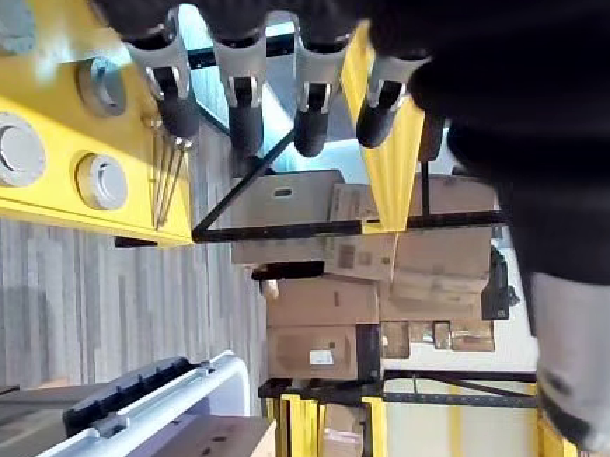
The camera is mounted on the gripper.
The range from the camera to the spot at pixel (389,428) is 1.963 meters.
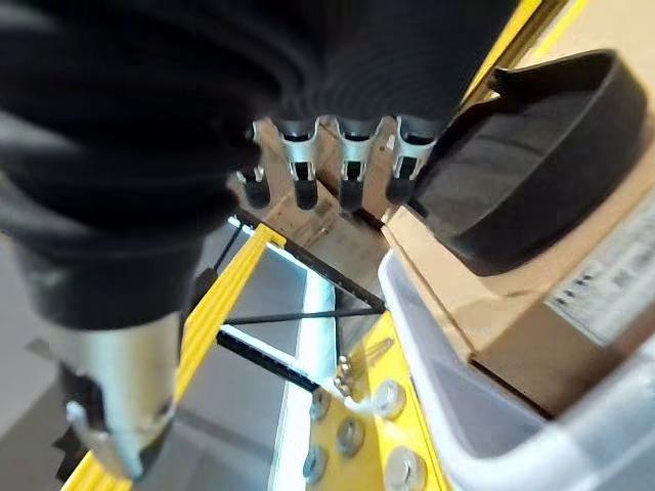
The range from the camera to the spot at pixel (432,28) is 0.099 meters.
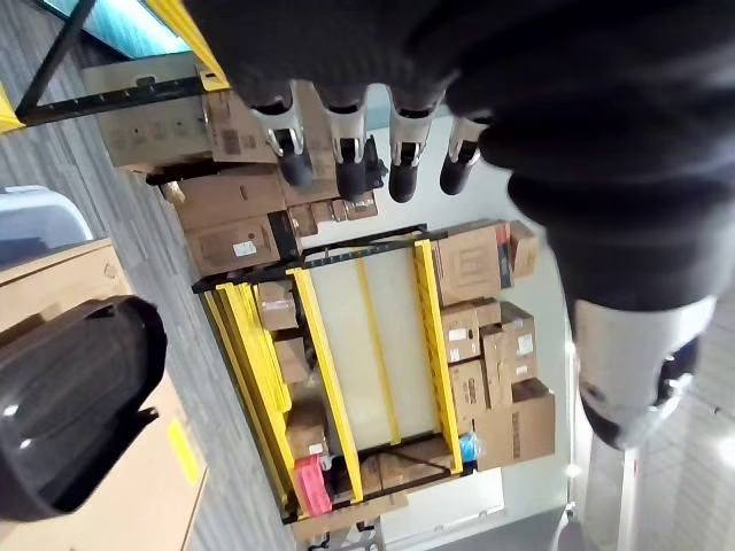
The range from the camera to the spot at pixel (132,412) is 0.465 meters.
